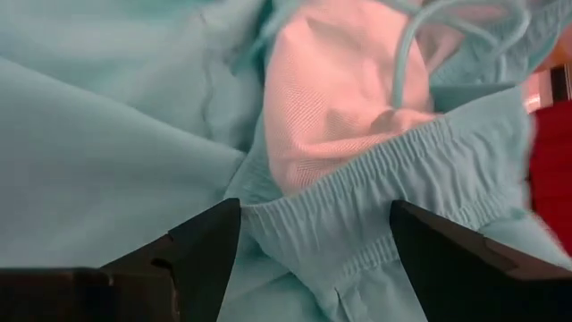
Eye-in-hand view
- Estimate how far pixel (331, 162) lies from pixel (485, 309) in the physical scene. (Unit: millimeters) Reply in plain English.
- Roughly 66 millimetres.
- what depth is pixel (485, 309) at
(Unit: millimeters) Reply in plain English.
- About 62 millimetres.
- Please determine how far apart pixel (327, 115) and pixel (456, 138) are. (Unit: millimeters) Reply in plain English.
- Approximately 51 millimetres.
